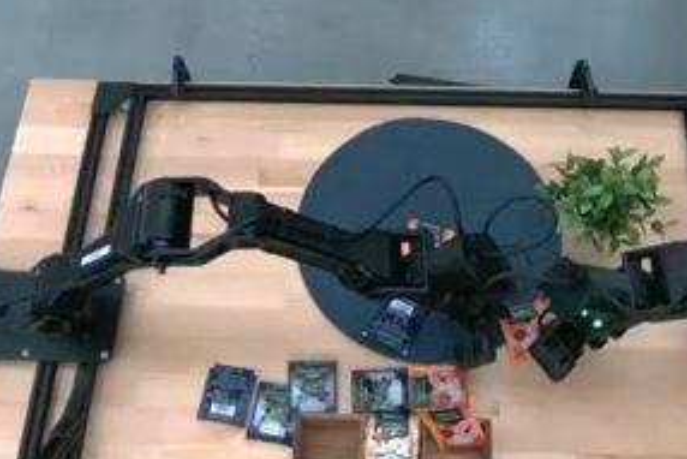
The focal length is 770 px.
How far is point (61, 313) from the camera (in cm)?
91.7
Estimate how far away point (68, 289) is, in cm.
88.5
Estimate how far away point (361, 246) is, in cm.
86.2
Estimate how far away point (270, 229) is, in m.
0.77
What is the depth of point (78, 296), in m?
0.90
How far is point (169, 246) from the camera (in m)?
0.75
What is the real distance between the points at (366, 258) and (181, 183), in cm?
21.8
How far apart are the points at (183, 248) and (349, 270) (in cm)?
18.8
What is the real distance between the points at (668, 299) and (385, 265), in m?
0.31
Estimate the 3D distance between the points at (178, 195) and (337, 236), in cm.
17.6
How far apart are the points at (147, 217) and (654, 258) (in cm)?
53.6
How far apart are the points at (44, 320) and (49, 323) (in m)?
0.01
